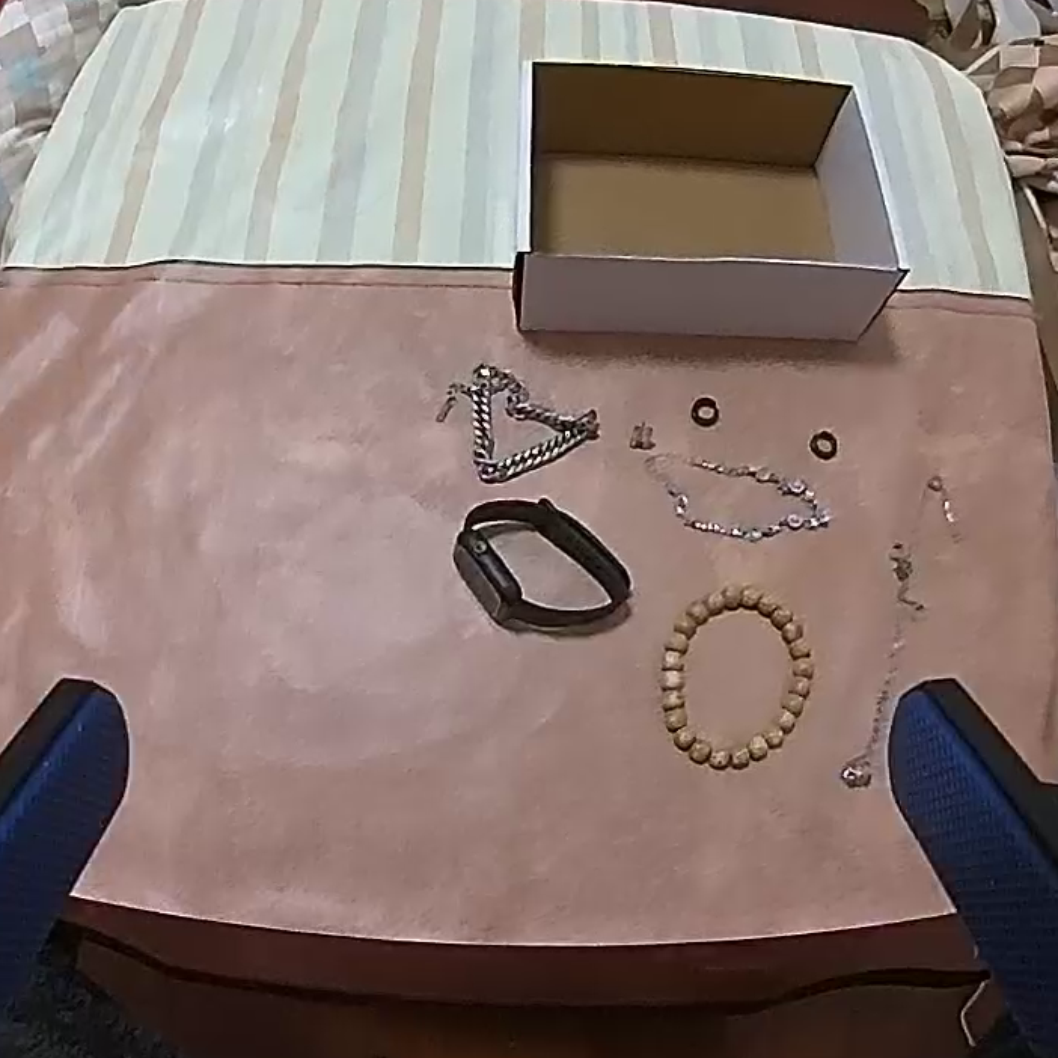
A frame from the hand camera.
object width the black wristband seen at x=484, y=573 - 7 centimetres
further back: the black wristband seen at x=484, y=573 or the striped cloth seen at x=258, y=124 - the striped cloth
the cardboard box seen at x=686, y=205 depth from viewpoint - 48 centimetres
